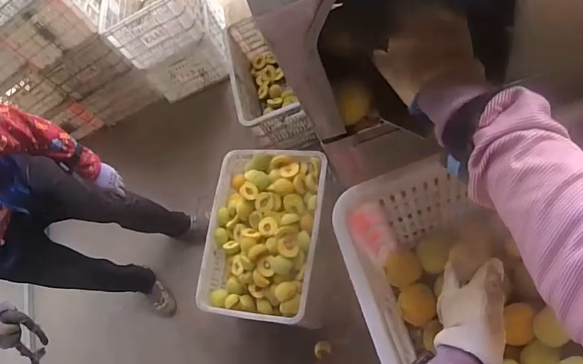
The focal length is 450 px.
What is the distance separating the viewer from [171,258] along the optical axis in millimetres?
1722

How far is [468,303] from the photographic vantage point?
13.84 inches

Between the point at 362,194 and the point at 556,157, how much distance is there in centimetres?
25.0

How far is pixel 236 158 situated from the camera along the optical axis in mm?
1501

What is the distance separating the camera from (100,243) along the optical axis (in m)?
1.895

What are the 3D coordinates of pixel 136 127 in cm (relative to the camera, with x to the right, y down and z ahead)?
(-77.1, -27.9, 215.4)

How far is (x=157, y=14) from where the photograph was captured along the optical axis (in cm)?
162.2

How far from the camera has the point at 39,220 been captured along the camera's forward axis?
1.129m

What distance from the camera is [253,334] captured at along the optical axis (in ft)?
4.856

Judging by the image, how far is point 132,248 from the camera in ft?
5.994

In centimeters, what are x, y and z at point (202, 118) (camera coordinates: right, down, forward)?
(-40.6, -29.2, 201.8)

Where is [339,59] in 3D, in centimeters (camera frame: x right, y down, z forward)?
(4.7, -12.8, 45.9)

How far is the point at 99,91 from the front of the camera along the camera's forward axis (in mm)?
1964
